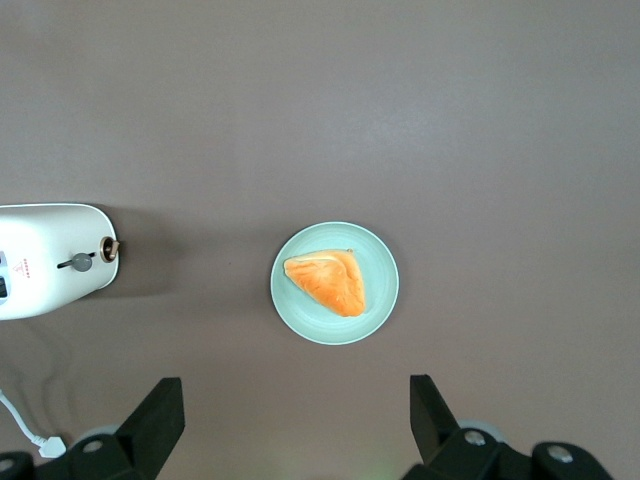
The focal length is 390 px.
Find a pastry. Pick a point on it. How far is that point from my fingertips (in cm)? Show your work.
Where the fingertips would meet: pixel (300, 373), depth ~ 15.5 cm
Pastry: pixel (329, 281), depth ~ 57.4 cm
Forward = object depth - fingertip depth = 57.4 - 15.5 = 41.9 cm
Right of the fingertips ~ 1.8 cm
Down from the fingertips ~ 0.7 cm
Distance = sqrt(forward**2 + right**2 + down**2) = sqrt(41.9**2 + 1.8**2 + 0.7**2) = 41.9 cm
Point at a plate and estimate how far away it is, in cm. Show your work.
Location: (380, 260)
Edge pixels: (270, 283), (398, 283)
Size in pixels = 398 - 270 = 128 px
Real size ~ 20.0 cm
Distance = focal length * real size / size in pixels = 390 * 20.0 / 128 = 60.9 cm
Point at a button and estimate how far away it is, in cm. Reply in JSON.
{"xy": [81, 262], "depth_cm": 48.6}
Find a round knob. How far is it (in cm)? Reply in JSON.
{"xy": [108, 249], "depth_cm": 56.8}
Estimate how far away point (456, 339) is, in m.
0.640
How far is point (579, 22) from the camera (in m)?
0.559
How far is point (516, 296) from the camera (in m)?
0.629
